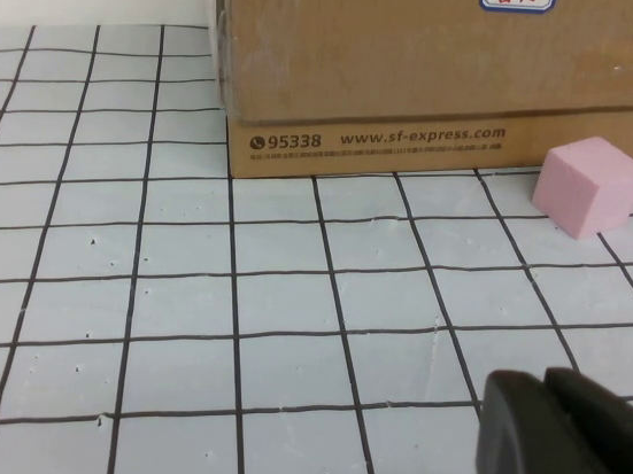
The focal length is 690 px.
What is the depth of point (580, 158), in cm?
35.7
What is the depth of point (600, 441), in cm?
8.9
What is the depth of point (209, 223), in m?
0.37
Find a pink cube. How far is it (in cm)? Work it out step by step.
Location: (586, 185)
Edges: (546, 160), (628, 215)
Apparent span = √((628 - 546)² + (215 - 160)²) = 99 px
True span ≈ 5.0 cm
Depth = focal length · true span / apparent span = 690 · 5.0 / 99 = 34.8 cm
